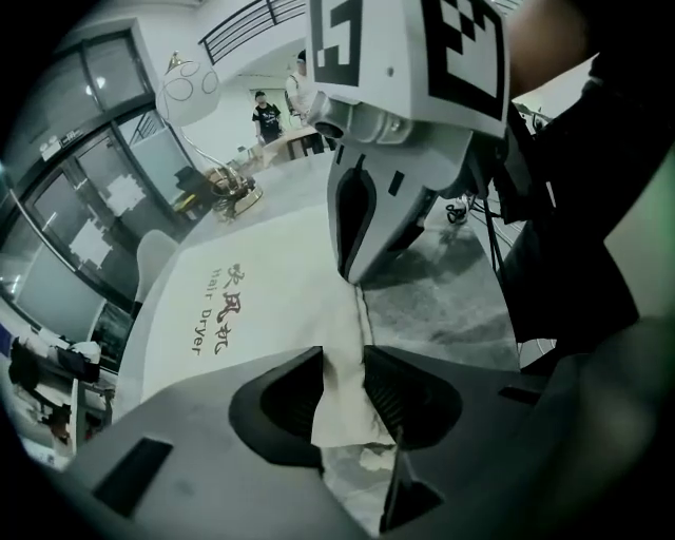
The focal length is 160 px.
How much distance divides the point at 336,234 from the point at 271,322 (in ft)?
0.323

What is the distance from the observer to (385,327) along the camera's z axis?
0.118 meters

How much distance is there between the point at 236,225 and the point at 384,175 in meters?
0.329

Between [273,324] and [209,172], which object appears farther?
[209,172]

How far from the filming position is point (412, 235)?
0.376 ft

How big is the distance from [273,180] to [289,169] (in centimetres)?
8.4

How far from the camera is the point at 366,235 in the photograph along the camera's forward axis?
120mm

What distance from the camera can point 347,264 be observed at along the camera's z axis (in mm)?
140

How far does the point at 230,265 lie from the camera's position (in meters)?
0.182

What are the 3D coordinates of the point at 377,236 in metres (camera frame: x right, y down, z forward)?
(0.026, -0.024, 0.114)

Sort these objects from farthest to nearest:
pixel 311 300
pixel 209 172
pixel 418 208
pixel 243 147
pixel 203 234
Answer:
1. pixel 243 147
2. pixel 209 172
3. pixel 203 234
4. pixel 311 300
5. pixel 418 208

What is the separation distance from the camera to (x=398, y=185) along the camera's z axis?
0.095 metres

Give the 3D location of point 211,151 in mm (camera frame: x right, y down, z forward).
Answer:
(-2348, -2143, 1997)

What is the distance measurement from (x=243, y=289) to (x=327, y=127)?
172 mm

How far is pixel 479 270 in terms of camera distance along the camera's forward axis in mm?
127

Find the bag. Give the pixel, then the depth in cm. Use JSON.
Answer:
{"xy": [243, 306], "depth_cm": 14.6}

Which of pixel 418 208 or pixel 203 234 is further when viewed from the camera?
pixel 203 234

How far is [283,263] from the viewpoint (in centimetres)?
17.2
